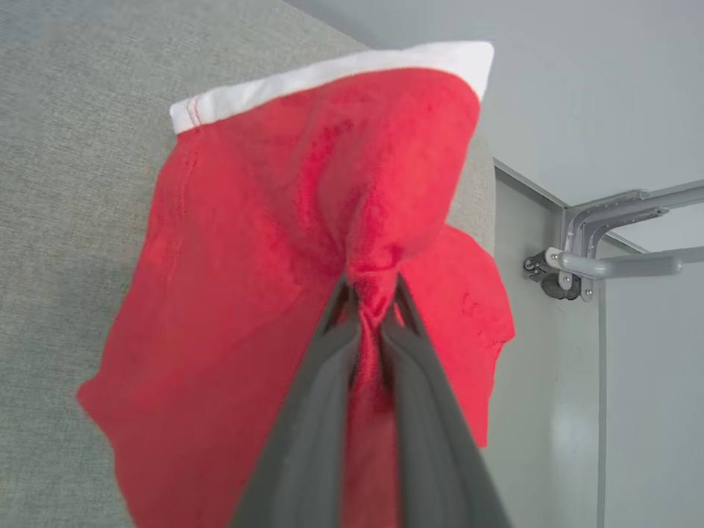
Operator: Distance of the surface at [537, 96] relative to the surface at [697, 51]?
Robot: 0.23 m
Operator: Is the surface at [98, 153] or the surface at [187, 45] the nearer one?
Robot: the surface at [98, 153]
Operator: Which object has the greater depth, the surface at [48, 391] or the surface at [505, 38]?
Robot: the surface at [505, 38]
Operator: Which of the two, the surface at [92, 472] or the surface at [697, 51], is further from the camera?
Robot: the surface at [697, 51]
Operator: Give me the range from the camera to the surface at [537, 96].
Robot: 0.64 m
Operator: How far off is the surface at [92, 472] from the surface at [48, 391]?
Robot: 0.04 m
Operator: How much distance lies between the surface at [98, 153] and the surface at [505, 38], point to point?
Robot: 0.58 m
